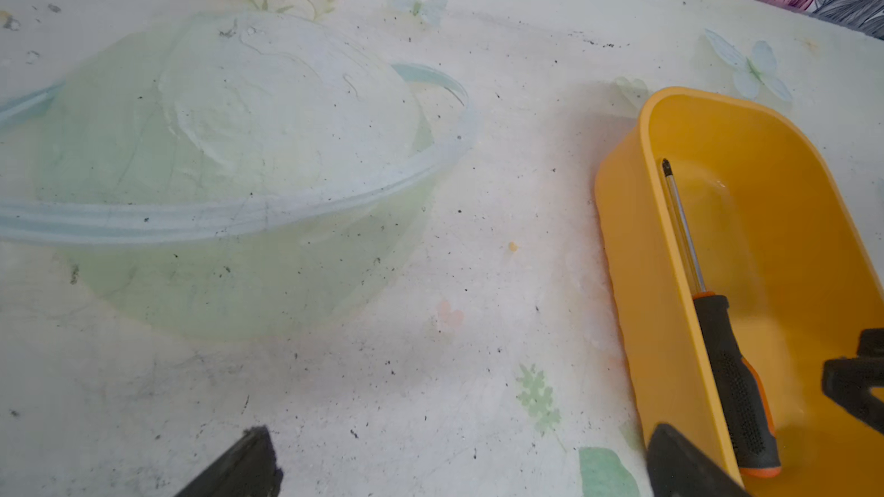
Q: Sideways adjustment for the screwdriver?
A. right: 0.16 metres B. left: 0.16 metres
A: A
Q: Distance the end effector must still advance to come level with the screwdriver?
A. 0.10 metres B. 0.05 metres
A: A
